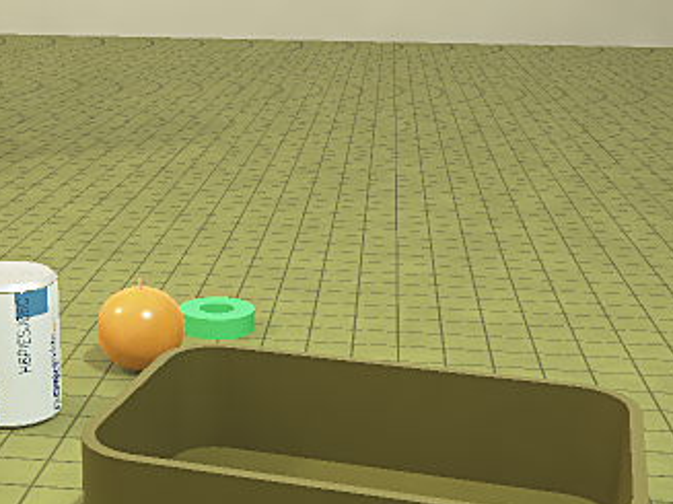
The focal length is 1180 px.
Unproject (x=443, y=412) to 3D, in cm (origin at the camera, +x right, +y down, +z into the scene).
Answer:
(7.0, 10.5, 77.6)

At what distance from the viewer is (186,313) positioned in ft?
3.462

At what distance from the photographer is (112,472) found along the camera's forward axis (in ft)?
2.037

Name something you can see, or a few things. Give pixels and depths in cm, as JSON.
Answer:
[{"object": "can", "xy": [9, 344], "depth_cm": 81.4}]

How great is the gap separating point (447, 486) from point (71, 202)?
0.933 meters

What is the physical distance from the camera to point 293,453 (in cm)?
80.6

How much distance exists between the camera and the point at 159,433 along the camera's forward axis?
76.5cm

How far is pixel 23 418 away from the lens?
83.2cm

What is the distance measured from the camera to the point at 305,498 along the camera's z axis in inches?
23.57

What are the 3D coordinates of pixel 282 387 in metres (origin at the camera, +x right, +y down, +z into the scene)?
(-0.036, 0.092, 0.796)

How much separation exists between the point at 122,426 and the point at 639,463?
0.295 m

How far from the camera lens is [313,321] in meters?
1.108

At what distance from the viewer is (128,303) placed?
937 millimetres

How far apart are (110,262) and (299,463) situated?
0.555 meters
